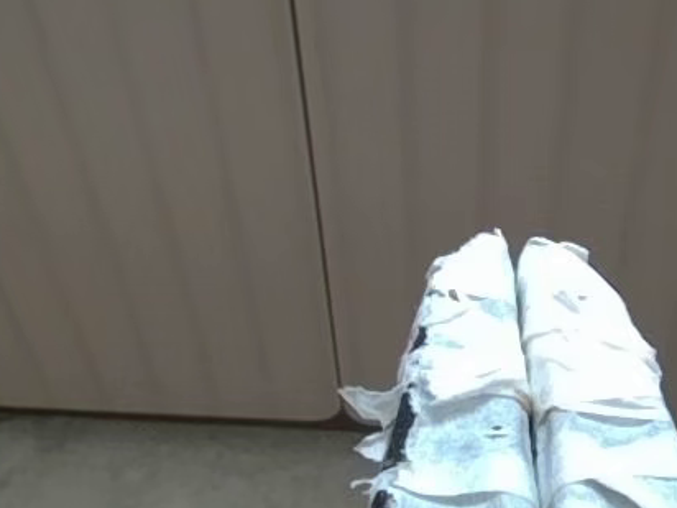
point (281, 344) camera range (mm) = 812
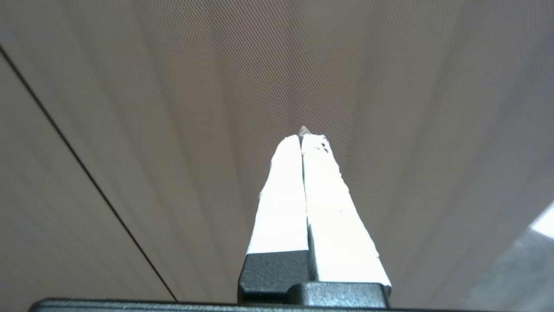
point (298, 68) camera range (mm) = 191
